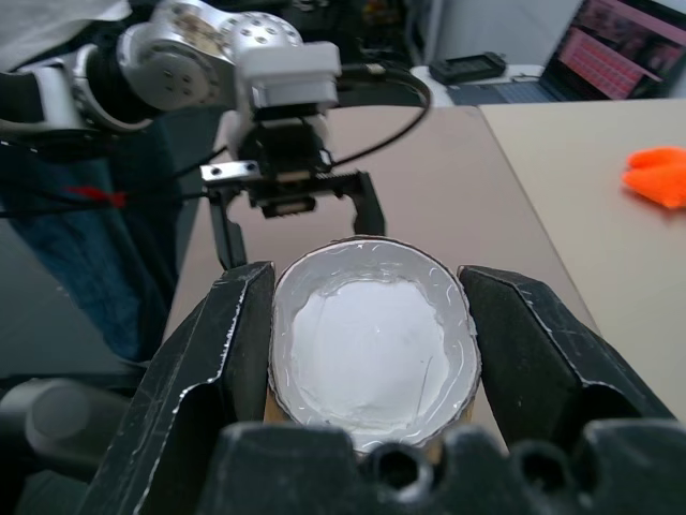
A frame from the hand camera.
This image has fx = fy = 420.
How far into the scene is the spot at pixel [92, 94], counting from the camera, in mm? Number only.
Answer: 311
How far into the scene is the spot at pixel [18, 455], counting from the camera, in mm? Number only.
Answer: 393
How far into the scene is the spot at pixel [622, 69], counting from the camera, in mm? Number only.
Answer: 852
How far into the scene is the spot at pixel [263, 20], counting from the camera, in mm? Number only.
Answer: 279
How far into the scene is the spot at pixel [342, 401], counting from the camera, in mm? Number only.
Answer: 89
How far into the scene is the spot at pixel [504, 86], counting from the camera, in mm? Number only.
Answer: 1060
